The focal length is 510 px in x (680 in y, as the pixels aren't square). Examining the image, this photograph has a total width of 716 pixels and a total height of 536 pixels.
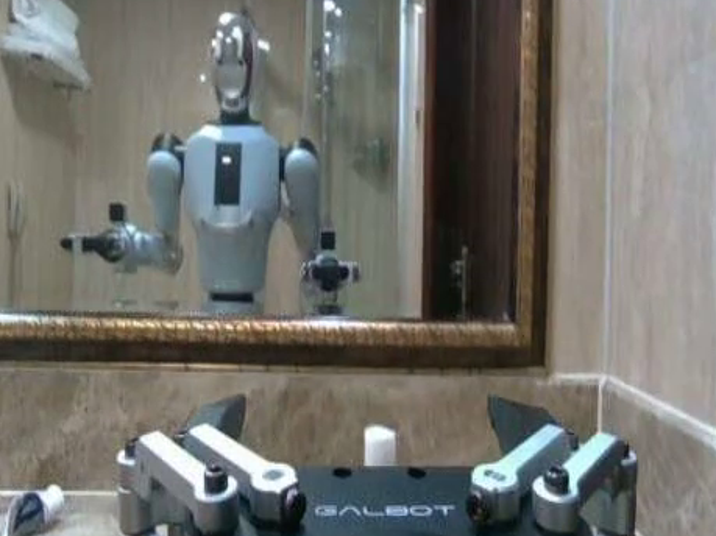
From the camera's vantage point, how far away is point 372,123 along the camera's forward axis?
179.2cm

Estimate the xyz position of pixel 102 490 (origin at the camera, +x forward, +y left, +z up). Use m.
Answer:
(0.514, 0.262, -0.171)

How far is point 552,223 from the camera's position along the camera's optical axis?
1.892ft

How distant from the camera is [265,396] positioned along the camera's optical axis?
0.51 metres

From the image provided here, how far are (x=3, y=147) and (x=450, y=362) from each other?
1479 millimetres

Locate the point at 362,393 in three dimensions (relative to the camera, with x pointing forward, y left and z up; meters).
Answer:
(0.509, -0.004, -0.094)

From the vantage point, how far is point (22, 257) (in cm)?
150.5

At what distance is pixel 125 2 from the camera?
1.77 meters

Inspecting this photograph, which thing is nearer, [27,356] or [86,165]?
[27,356]

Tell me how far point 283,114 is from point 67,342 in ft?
4.46

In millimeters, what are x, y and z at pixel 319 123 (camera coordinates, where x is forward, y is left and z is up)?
(1776, 139, 381)

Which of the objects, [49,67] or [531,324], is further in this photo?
[49,67]

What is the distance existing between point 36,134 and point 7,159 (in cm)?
14.5

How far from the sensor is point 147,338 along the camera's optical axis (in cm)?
51.5

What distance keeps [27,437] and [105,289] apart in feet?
4.21

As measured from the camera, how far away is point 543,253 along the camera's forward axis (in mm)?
577

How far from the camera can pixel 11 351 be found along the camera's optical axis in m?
0.51

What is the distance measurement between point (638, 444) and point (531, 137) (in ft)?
0.85

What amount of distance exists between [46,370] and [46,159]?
1.34 m

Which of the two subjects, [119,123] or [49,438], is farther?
[119,123]

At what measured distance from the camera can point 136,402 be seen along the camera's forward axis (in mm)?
508
